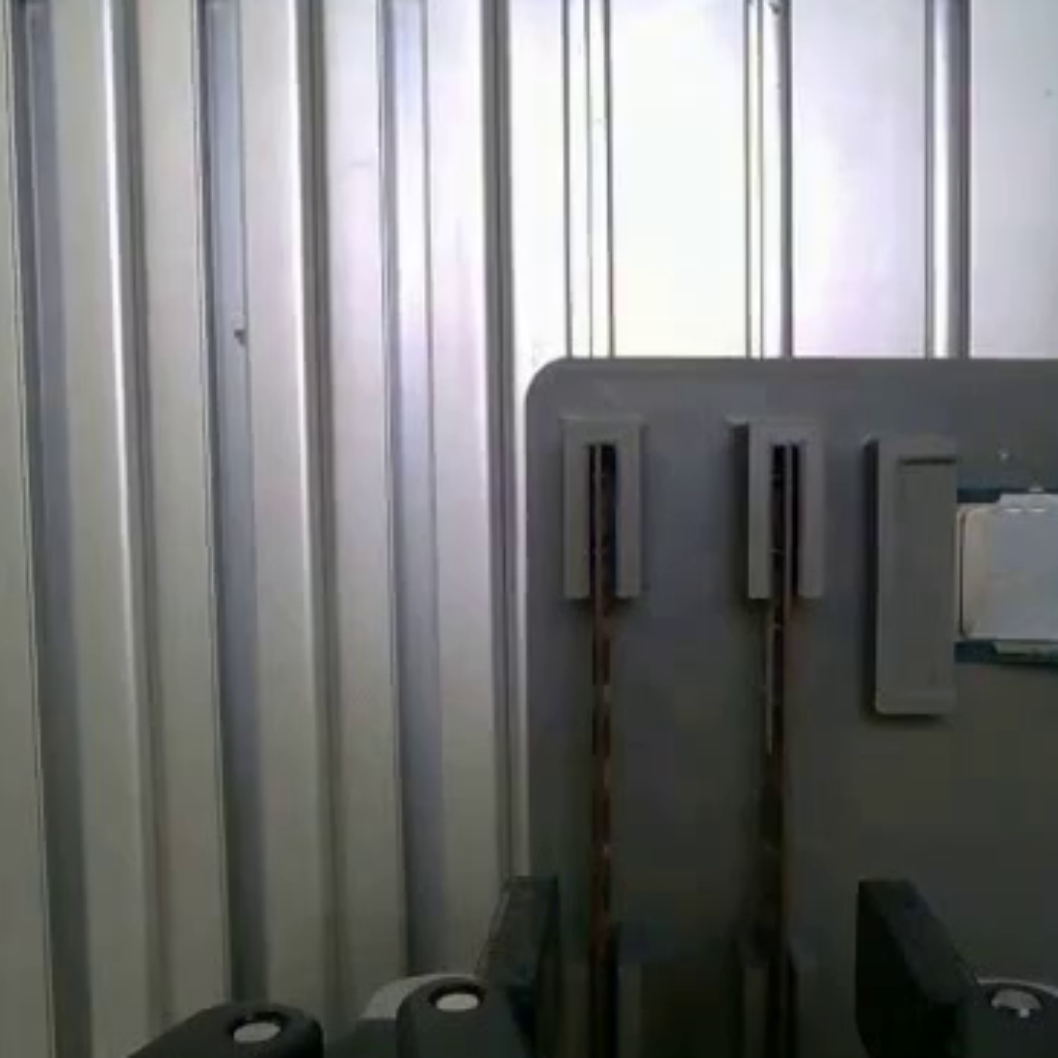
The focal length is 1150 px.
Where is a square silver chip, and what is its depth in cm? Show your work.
Position in the image: (1036, 553)
Edge pixels: (1037, 492), (1037, 651)
Span in pixels = 651 - 492 = 159 px
Real span ≈ 3.3 cm
Distance from the camera = focal length * real span / span in pixels = 1150 * 3.3 / 159 = 23.9 cm
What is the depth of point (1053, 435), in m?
0.243
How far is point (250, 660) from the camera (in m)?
0.250
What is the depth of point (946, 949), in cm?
12.5
